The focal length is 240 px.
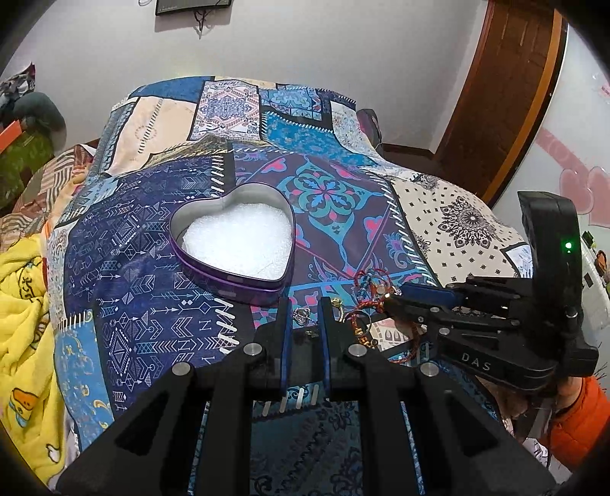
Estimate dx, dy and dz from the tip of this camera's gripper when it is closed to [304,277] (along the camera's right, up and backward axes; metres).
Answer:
(-0.002, 0.009, -0.061)

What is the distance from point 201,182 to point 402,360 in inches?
9.64

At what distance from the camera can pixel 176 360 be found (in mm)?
119

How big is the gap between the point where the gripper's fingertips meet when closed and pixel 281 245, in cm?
5.5

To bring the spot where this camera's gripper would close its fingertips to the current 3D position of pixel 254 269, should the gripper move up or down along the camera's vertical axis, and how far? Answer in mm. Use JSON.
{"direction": "up", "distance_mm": 19}

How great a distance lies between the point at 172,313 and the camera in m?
0.142

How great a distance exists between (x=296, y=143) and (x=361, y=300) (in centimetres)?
44.7

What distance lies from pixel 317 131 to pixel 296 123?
6.4 cm

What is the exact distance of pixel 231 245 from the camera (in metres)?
0.166

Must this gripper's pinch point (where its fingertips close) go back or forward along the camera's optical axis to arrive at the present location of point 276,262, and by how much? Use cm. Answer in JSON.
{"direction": "forward", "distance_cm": 2.7}

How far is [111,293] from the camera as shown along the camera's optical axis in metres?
0.140

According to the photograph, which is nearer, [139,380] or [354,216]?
[139,380]

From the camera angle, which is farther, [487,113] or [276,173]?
[487,113]

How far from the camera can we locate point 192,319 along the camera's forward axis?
5.64 inches

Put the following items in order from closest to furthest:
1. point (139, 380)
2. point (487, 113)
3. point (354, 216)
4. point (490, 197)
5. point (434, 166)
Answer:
point (139, 380) → point (354, 216) → point (490, 197) → point (487, 113) → point (434, 166)

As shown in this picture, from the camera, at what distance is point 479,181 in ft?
4.780

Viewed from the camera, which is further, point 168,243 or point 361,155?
point 361,155

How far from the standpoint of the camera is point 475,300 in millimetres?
154

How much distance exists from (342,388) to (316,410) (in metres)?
0.075

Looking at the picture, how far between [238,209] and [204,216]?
2.9 centimetres

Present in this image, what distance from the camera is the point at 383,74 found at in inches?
49.64

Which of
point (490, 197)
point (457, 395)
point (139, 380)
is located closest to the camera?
point (457, 395)

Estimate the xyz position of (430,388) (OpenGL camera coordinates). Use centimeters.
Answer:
(3.8, -4.4, -5.5)

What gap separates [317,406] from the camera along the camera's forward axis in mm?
118

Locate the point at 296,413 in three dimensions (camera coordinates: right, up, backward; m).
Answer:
(-0.006, -0.099, -0.112)

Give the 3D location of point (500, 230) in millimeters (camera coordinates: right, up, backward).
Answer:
(298, 23, -268)

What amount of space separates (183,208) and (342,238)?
14.8 centimetres
